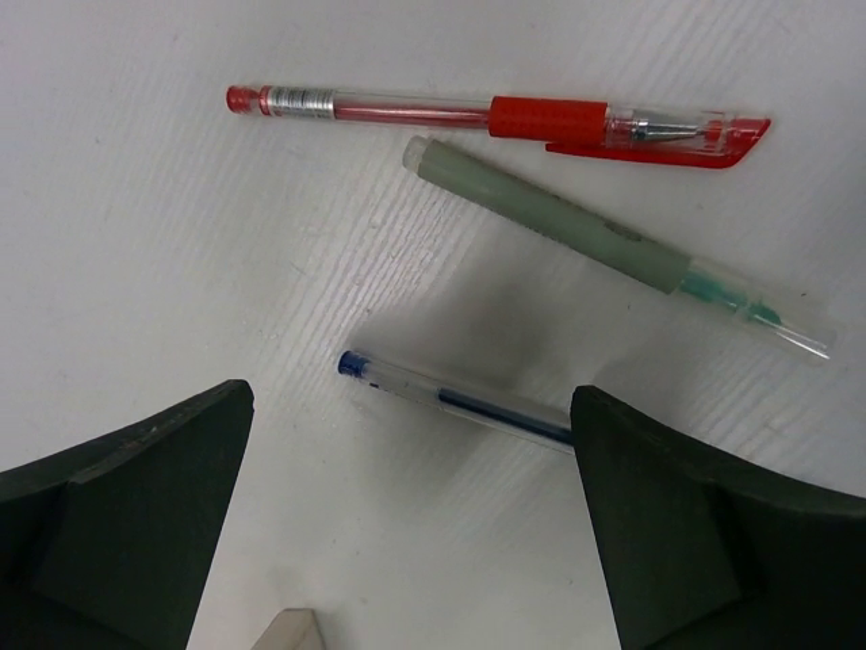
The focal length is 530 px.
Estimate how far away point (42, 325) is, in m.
0.22
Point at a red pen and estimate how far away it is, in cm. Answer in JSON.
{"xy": [575, 127], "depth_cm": 13.3}
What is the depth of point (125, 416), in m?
0.21
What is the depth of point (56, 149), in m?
0.19
